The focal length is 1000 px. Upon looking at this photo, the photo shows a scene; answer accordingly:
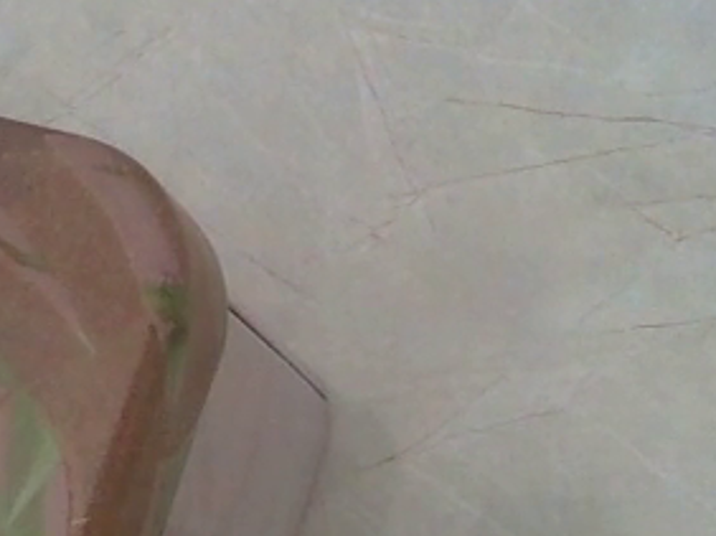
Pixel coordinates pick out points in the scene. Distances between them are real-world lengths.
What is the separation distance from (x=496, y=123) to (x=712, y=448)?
0.201ft

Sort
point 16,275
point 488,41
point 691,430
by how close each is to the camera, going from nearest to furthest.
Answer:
point 16,275, point 691,430, point 488,41

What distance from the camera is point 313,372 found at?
0.537 feet

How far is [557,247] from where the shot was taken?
0.164m

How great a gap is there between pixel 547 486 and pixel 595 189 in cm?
4.8

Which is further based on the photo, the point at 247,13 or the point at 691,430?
the point at 247,13

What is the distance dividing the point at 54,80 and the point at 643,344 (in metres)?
0.115

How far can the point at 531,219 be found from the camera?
0.166m

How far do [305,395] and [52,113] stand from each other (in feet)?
0.247

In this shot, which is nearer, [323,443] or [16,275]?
[16,275]

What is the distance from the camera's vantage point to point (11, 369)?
7.7 centimetres

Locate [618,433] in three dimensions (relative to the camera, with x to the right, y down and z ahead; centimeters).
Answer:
(3.9, 2.5, 15.4)

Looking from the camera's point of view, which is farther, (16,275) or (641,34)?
(641,34)

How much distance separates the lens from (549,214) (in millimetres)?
165

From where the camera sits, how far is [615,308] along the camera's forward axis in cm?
16.0

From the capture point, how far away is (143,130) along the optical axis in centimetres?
18.1

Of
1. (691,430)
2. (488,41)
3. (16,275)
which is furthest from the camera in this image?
(488,41)

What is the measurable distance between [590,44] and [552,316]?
0.150 feet

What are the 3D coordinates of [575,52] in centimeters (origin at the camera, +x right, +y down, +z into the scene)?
(3.5, -3.5, 17.3)

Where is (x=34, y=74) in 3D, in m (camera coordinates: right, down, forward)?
(-0.062, -0.037, 0.188)

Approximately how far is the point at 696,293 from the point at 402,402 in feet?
0.155

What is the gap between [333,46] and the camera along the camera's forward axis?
0.589 ft

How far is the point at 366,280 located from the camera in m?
0.167
